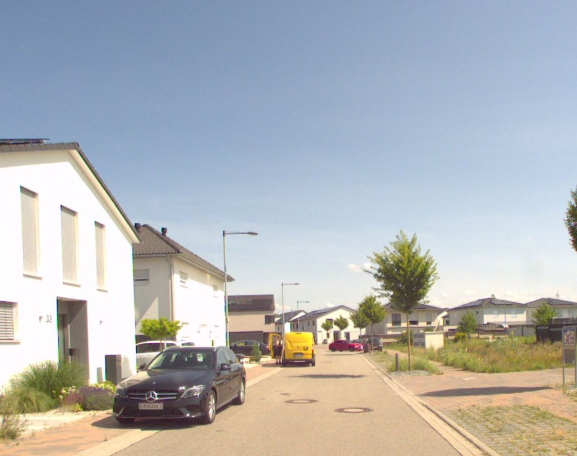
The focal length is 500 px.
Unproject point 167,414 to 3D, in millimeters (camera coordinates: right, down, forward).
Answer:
(-2117, 3197, 8452)

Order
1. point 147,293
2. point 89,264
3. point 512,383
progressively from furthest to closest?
point 147,293 → point 89,264 → point 512,383

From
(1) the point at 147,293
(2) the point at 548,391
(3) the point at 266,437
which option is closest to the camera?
(3) the point at 266,437

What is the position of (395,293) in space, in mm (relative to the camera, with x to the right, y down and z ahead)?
(4429, 2633, 20130)

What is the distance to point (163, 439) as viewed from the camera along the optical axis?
7.64 metres

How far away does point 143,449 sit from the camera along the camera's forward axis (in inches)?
270

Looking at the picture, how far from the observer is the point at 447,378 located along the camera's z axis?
54.8 ft

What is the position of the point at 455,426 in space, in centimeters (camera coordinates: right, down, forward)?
(282, 325, 774)

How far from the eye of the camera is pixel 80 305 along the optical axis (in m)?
16.5

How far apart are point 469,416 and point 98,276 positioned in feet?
44.1

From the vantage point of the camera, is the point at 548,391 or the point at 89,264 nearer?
the point at 548,391

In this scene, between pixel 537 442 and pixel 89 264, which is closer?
pixel 537 442

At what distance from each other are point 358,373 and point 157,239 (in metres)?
13.4

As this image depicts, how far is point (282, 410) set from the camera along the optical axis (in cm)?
1046

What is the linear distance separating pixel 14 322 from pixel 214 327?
65.5ft

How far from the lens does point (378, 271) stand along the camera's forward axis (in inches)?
818

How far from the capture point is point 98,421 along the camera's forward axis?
9464 mm

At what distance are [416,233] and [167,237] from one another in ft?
58.0

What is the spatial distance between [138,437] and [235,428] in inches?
62.4

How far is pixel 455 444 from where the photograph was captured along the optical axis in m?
6.48

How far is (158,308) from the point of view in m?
25.6

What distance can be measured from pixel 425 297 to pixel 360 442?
561 inches

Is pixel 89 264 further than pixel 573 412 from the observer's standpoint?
Yes
